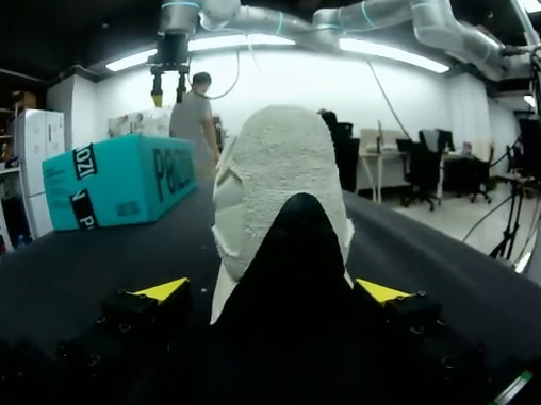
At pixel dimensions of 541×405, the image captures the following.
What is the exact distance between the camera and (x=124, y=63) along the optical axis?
2316 millimetres

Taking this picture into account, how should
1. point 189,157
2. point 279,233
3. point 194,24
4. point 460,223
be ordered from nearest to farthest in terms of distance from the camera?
1. point 279,233
2. point 194,24
3. point 189,157
4. point 460,223

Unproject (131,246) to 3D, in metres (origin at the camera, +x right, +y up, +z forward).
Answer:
(-0.186, -0.059, 0.256)

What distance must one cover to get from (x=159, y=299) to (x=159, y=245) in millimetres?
211

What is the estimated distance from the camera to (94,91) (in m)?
2.63

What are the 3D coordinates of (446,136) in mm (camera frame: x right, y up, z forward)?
(3414, 1271, 3231)

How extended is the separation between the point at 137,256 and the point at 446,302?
299mm

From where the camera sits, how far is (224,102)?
2.98m

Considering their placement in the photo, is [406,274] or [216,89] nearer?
[406,274]

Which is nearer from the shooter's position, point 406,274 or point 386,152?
point 406,274

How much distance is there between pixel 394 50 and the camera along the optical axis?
8.563ft

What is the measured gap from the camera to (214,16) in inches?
16.70

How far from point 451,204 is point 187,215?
366.7 centimetres

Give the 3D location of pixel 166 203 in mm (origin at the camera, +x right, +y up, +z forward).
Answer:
(-211, -3, 424)

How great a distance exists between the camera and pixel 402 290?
0.435 feet

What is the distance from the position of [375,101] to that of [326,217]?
3905mm

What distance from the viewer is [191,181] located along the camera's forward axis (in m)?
0.64

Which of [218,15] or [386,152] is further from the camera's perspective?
[386,152]

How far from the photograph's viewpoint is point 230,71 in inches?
113.59

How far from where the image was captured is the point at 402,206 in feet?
9.20

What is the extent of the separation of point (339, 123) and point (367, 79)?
5.998 ft

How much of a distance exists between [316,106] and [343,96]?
49.9cm

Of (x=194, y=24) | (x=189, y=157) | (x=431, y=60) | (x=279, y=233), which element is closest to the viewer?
(x=279, y=233)
